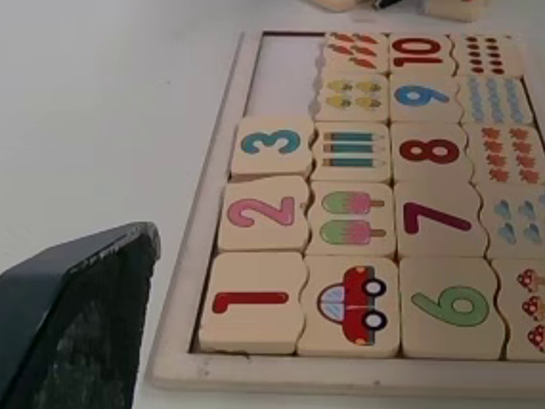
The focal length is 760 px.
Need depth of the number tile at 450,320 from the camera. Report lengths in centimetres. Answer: About 20.9 centimetres from the camera.
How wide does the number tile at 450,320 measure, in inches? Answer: It measures about 1.0 inches.
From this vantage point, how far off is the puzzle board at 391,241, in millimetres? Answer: The puzzle board at 391,241 sits about 234 millimetres away.
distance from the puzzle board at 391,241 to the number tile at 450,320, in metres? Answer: The distance is about 0.034 metres.
